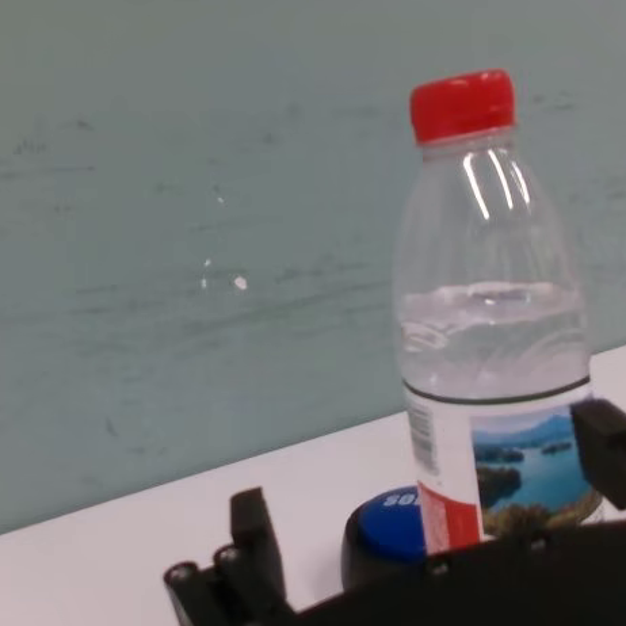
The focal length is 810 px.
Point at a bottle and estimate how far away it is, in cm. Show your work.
Pixel: (488, 298)
Edges: (397, 321), (580, 293)
Size in the image = √((580 − 397)² + (321 − 293)²) = 185 px
Real size ≈ 5.9 cm
Distance from the camera = focal length × real size / size in the image = 810 × 5.9 / 185 = 25.8 cm
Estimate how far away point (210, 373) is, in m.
0.547
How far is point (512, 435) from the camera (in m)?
0.258
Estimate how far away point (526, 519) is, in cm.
26.2
